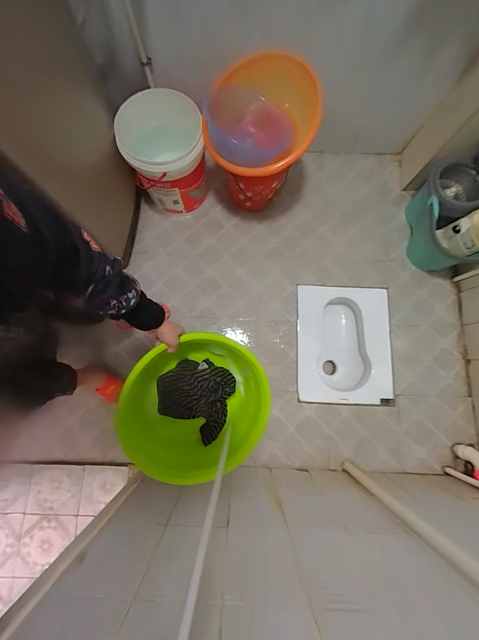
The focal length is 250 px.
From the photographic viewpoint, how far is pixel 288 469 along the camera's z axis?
99.4 cm

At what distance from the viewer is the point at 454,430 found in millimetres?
1035

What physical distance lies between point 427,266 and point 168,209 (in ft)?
4.122

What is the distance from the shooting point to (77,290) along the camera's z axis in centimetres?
42.4

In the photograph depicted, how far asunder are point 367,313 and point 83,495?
1.429m

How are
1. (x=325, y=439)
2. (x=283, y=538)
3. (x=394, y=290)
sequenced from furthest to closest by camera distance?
(x=394, y=290) → (x=325, y=439) → (x=283, y=538)

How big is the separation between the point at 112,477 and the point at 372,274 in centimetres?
141.9

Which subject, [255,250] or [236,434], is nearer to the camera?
[236,434]

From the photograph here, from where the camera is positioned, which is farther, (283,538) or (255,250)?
(255,250)

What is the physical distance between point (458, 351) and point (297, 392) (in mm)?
748

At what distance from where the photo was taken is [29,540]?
952 millimetres

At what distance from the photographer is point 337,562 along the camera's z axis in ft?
1.738

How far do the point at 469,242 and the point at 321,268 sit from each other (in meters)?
0.574

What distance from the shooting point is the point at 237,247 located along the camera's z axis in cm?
119.1

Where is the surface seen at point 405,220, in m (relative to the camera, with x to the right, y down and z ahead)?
(0.790, -0.472, 1.171)

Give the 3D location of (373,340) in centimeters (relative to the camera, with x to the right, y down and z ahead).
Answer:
(62.8, 9.5, 115.7)

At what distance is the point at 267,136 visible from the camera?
1.002 meters

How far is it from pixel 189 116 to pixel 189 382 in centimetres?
99.7

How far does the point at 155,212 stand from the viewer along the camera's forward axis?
120.1 centimetres

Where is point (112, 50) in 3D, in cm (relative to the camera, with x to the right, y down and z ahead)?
(-46.9, -98.9, 90.6)

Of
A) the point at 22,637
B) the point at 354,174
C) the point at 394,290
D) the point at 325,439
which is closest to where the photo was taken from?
the point at 22,637

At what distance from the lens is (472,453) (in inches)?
38.67

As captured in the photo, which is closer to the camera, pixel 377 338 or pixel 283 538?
pixel 283 538
